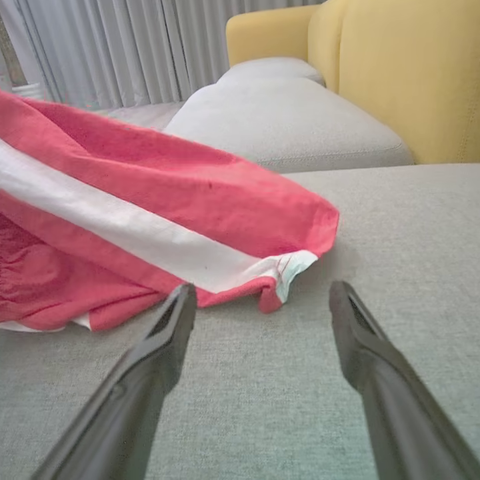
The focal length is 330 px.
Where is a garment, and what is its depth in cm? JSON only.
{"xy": [78, 211], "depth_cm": 19.6}
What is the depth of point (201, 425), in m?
0.16
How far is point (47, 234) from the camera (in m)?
0.20
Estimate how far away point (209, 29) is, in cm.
306.2
